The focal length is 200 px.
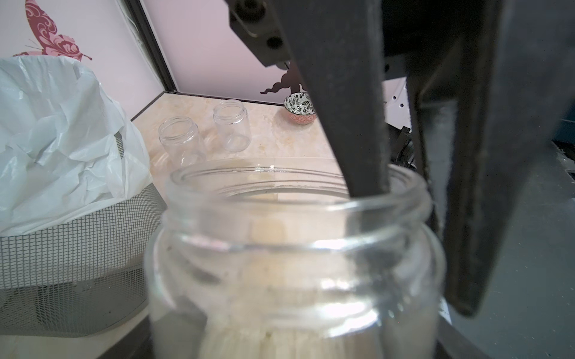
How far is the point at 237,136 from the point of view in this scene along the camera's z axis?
519 mm

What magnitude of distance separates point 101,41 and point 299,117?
0.62 metres

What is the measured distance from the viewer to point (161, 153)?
0.53m

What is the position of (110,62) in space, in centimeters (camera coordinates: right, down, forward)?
(-55.3, -31.6, 61.2)

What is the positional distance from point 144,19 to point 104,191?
748mm

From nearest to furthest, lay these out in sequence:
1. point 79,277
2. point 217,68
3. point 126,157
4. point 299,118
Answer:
point 126,157
point 79,277
point 299,118
point 217,68

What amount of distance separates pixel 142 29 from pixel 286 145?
625 millimetres

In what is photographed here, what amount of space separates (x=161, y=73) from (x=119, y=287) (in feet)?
2.42

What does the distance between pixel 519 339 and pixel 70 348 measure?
65.0cm

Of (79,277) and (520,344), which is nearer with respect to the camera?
(79,277)

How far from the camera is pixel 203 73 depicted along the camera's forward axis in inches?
30.04

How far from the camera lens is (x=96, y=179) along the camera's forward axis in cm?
17.7

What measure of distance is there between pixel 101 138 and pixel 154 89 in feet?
2.40

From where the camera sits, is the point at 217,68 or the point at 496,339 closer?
the point at 496,339

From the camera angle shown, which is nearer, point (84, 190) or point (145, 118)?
point (84, 190)

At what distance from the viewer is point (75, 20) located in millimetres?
521

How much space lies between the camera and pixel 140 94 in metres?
0.72

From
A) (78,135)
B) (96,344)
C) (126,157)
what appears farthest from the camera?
(96,344)

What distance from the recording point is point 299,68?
0.05 meters

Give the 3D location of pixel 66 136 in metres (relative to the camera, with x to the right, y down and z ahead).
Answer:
(-0.173, -0.026, 0.154)

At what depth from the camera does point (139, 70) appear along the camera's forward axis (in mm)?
704

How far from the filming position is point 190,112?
0.65 m

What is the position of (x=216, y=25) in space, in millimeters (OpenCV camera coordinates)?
(-235, -442, 640)
